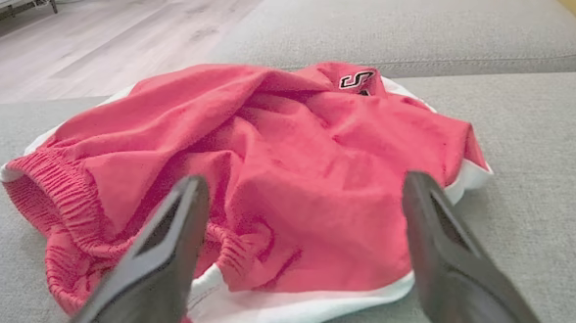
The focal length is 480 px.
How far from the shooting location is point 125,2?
9.881 feet

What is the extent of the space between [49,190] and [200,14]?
2.390 m

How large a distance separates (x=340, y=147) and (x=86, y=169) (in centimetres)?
12.8

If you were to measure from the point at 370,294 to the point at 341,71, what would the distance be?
15.8 centimetres

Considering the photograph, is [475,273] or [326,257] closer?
[475,273]

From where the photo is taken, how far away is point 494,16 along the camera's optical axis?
0.643 metres

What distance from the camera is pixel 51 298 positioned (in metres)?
0.241

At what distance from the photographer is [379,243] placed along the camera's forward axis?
0.663ft

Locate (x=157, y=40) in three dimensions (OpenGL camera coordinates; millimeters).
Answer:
(-573, 532, -2117)

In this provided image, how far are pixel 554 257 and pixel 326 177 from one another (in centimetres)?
11.3

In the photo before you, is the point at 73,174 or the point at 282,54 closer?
the point at 73,174

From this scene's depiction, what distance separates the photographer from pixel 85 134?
0.264 meters

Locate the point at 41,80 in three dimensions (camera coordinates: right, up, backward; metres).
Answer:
(-0.931, 0.306, -1.830)

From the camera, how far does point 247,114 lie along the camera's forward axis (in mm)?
256

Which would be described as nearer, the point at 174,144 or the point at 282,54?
the point at 174,144

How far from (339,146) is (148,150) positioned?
3.78 inches

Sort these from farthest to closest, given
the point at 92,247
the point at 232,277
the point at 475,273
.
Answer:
1. the point at 92,247
2. the point at 232,277
3. the point at 475,273

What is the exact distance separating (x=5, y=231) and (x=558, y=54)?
1.964 feet

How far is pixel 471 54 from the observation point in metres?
0.589

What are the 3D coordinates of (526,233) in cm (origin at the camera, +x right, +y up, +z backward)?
(11.8, -3.6, -23.6)

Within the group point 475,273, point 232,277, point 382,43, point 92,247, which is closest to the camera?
point 475,273

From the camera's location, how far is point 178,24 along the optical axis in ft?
7.670

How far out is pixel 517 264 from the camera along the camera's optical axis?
0.724 ft
